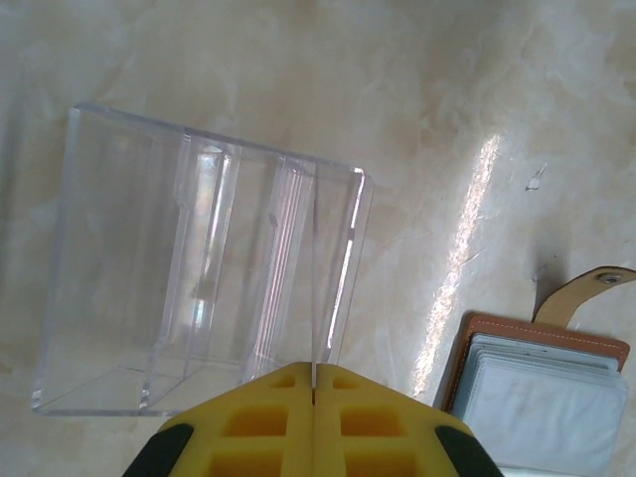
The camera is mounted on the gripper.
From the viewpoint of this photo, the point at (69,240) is 181 mm away.
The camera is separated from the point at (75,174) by 178 mm.
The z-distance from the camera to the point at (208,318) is 195 mm.
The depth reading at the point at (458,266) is 212 mm.
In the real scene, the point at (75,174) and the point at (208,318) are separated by 91 mm, point to point.
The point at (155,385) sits 195 mm from the camera.
